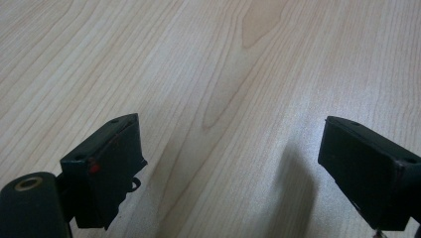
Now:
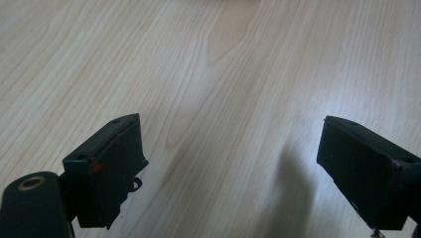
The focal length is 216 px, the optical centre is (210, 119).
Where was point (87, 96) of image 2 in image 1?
[117, 74]
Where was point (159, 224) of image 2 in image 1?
[198, 206]
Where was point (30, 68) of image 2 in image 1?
[54, 43]
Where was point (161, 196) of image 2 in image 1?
[199, 178]
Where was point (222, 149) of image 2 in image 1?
[261, 132]
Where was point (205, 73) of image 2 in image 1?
[240, 56]
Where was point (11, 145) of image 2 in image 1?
[35, 120]
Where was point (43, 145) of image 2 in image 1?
[70, 121]
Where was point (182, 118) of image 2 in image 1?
[218, 99]
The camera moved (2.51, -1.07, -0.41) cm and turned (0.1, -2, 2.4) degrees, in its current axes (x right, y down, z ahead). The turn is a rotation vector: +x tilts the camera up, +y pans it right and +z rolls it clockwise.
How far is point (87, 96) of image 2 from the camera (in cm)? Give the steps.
In image 1: (117, 74)
Lens distortion: small
Corrected for the turn = (117, 74) rotated by (-0.1, 2, -2.4) degrees = (124, 79)
Shift in x = 124 - 87 = 37 px
Pixels from centre = 124 - 210 = -86 px
Depth = (focal length * move right - pixels from centre * move ahead) / shift = (216 * 2.51 - (-86) * (-0.41)) / 37 = (542.16 - 35.26) / 37 = 506.9 / 37 = 13.7 cm
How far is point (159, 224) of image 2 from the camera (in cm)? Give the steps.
In image 1: (198, 206)
Lens distortion: small
Corrected for the turn = (198, 206) rotated by (-0.1, 2, -2.4) degrees = (209, 207)
Shift in x = 209 - 159 = 50 px
Pixels from centre = 209 - 210 = -1 px
Depth = (focal length * move right - pixels from centre * move ahead) / shift = (216 * 2.51 - (-1) * (-0.41)) / 50 = (542.16 - 0.41) / 50 = 541.75 / 50 = 10.8 cm
